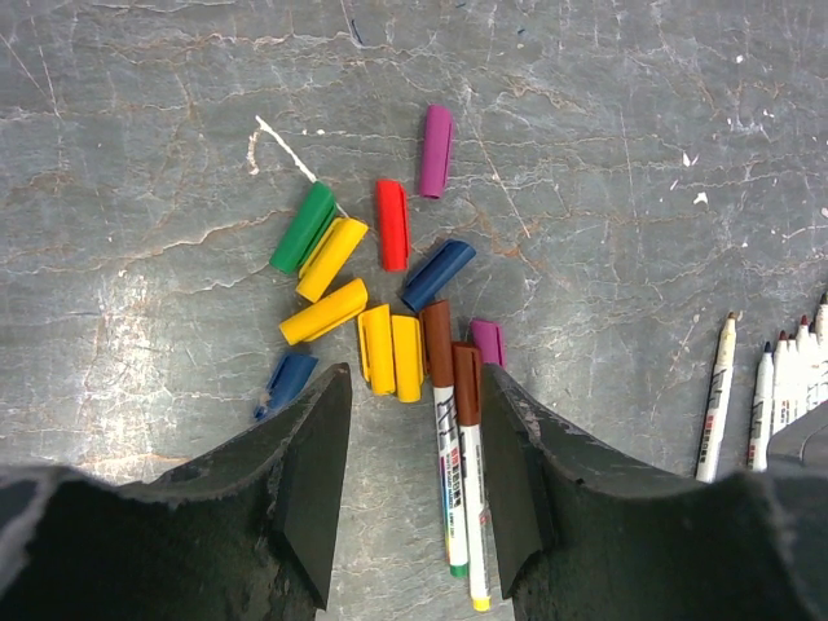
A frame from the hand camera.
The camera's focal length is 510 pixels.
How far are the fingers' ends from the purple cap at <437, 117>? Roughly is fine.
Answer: 0.14 m.
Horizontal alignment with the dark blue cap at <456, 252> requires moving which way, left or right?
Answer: Right.
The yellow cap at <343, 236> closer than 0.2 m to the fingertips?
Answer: Yes.
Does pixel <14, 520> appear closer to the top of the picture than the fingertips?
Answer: No.
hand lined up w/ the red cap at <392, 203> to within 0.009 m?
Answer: No.
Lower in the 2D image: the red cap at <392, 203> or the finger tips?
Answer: The finger tips.
